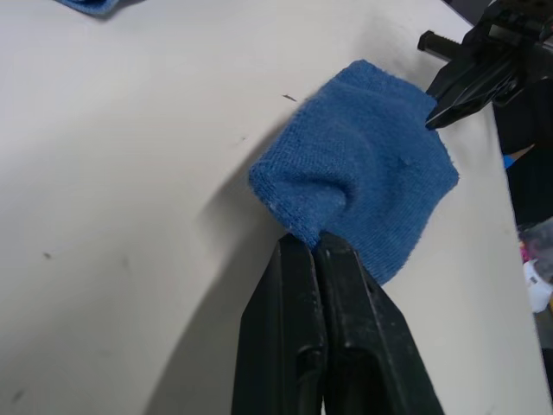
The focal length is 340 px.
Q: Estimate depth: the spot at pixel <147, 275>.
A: Estimated at 3.4 in.
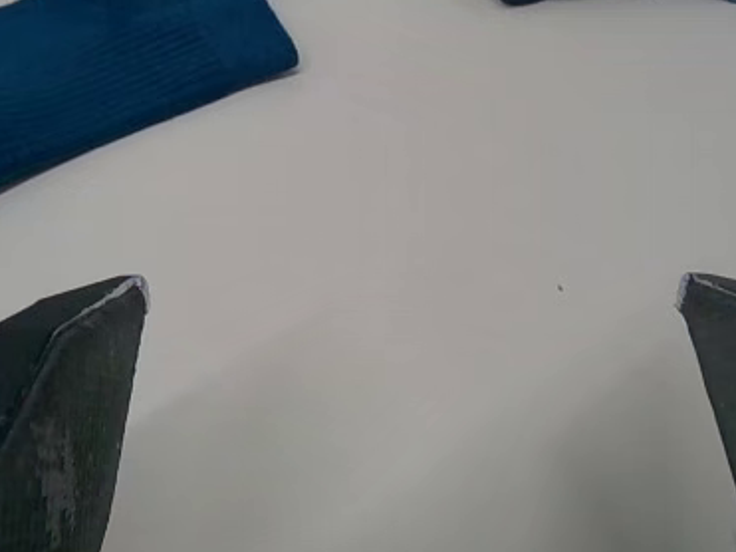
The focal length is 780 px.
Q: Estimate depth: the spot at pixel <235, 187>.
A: Estimated at 6.8 in.
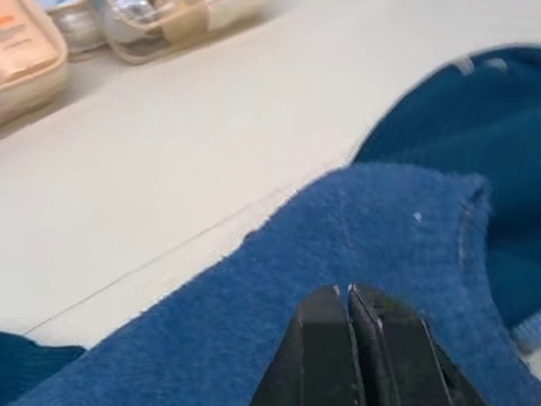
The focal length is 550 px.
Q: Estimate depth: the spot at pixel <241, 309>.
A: Estimated at 5.5 in.
